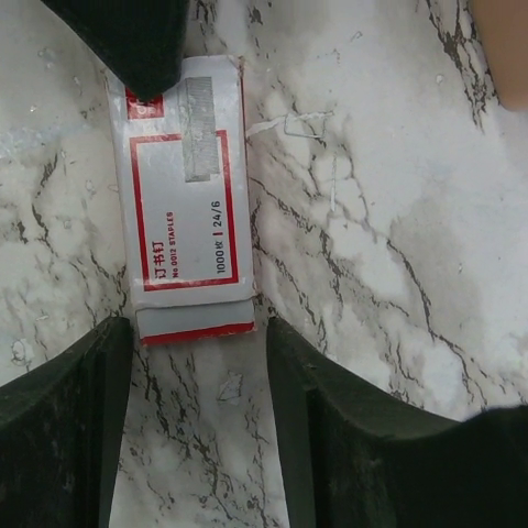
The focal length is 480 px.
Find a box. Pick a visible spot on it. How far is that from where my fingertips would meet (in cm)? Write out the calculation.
Where the fingertips would meet: at (197, 327), depth ≈ 14.9 cm
Box: at (180, 153), depth ≈ 13.2 cm
Ahead = object depth - fingertip depth = 13.2 - 14.9 = -1.7 cm
Right of the fingertips ≈ -0.4 cm
Down from the fingertips ≈ -5.0 cm
Straight-line distance = √(ahead² + right² + down²) = √((-1.7)² + (-0.4)² + (-5.0)²) = 5.3 cm
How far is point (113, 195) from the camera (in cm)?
14.8
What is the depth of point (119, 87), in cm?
13.0
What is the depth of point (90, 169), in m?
0.147
